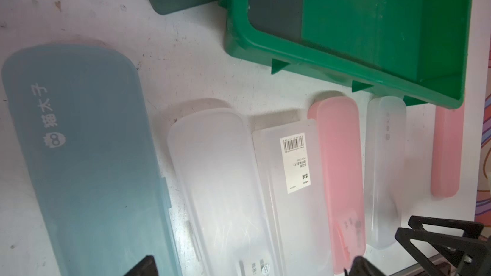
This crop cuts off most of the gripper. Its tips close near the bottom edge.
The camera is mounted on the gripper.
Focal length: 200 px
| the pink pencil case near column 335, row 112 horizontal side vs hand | Right. |
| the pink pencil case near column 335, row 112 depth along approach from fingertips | 17.8 cm. |
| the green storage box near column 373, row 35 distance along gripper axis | 26.6 cm. |
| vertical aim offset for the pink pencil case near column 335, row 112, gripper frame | 2.1 cm up. |
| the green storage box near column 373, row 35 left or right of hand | Right. |
